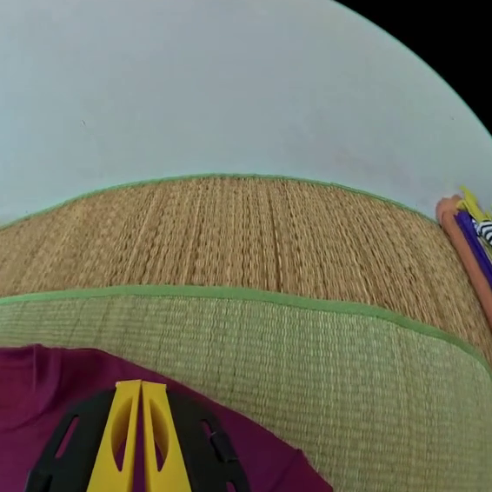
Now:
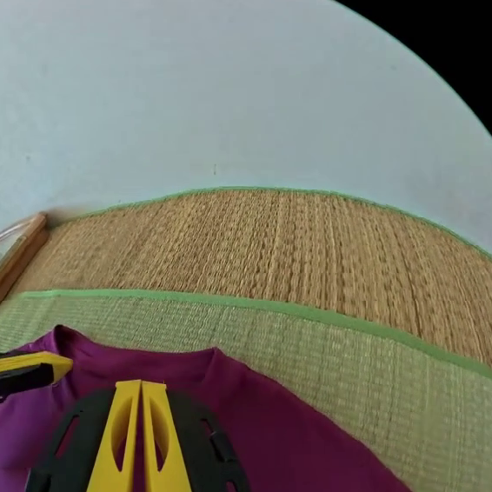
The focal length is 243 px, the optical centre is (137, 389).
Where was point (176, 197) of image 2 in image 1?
[71, 202]
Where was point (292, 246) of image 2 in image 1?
[155, 232]
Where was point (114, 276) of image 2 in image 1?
[12, 284]
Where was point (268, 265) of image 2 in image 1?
[130, 253]
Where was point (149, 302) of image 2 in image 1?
[34, 304]
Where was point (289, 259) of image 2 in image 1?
[150, 244]
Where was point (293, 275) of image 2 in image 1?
[150, 258]
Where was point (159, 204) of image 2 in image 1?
[57, 210]
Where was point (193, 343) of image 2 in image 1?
[61, 334]
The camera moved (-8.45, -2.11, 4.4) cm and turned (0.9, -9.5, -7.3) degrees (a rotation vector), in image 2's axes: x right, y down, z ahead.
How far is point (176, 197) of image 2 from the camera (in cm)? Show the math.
In image 1: (71, 202)
Lens distortion: too large to triangulate
Depth ≈ 34.6 cm
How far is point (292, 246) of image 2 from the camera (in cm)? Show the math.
In image 1: (155, 232)
Lens distortion: too large to triangulate
Depth ≈ 21.3 cm
